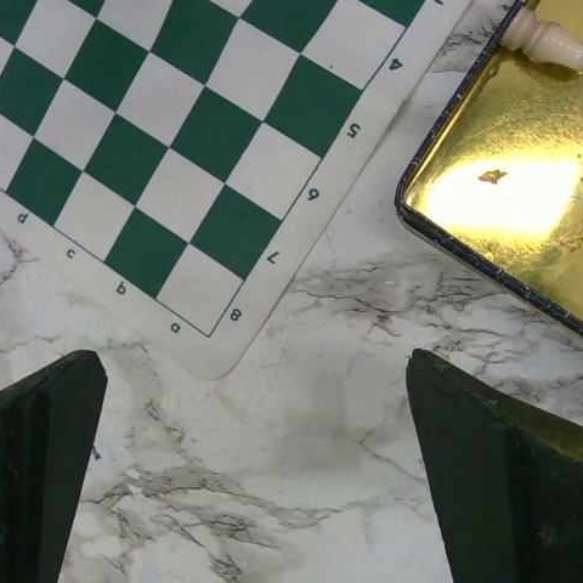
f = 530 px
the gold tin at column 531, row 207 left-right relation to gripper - Right.
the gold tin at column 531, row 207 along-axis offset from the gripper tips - 4.2 in.
